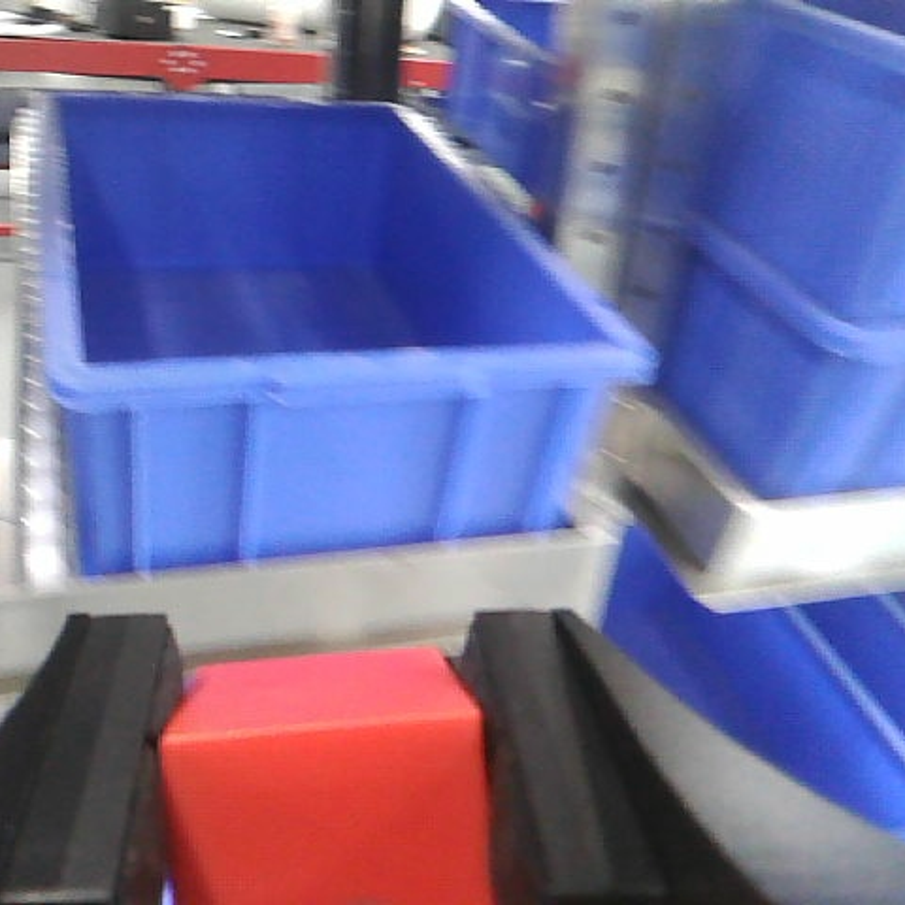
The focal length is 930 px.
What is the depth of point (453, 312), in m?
0.83
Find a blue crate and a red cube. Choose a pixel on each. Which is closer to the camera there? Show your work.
Blue crate: pixel (255, 321), depth ~ 91.7 cm
Red cube: pixel (327, 783), depth ~ 9.9 cm
Depths: 9.9 < 91.7
Closer: red cube
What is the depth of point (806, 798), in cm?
7.7
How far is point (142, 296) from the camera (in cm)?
96.1
